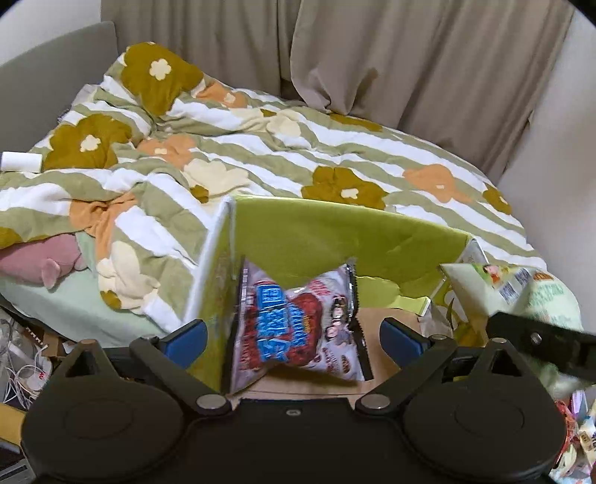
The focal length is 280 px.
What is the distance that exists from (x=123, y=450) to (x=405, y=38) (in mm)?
1298

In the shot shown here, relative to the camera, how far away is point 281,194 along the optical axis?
672 millimetres

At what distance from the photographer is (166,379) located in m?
0.068

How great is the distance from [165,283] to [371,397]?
0.462 m

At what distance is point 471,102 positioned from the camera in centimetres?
95.4

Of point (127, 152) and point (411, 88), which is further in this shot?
point (411, 88)

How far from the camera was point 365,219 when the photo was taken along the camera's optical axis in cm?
23.2

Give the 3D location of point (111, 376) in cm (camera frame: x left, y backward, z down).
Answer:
(5.4, -6.3, 3.5)

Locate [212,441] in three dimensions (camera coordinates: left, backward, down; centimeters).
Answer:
(1.7, -4.6, 3.8)

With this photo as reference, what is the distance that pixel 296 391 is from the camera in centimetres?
23.4

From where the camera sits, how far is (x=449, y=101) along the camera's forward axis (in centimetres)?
99.7

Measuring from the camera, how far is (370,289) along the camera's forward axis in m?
0.288

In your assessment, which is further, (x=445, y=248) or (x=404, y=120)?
(x=404, y=120)

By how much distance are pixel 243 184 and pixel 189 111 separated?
0.382 m

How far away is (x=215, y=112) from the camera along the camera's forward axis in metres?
0.779

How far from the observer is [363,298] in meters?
0.291

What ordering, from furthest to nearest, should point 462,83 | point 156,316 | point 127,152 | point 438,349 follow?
point 462,83 > point 127,152 > point 156,316 > point 438,349

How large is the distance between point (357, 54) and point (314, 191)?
688 mm

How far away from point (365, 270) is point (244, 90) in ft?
3.617

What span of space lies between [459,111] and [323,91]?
2.181 feet

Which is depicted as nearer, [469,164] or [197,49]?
[197,49]

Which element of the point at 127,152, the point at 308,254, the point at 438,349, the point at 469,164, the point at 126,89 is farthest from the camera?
the point at 469,164

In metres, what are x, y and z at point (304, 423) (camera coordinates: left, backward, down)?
(-0.002, -0.054, 0.037)
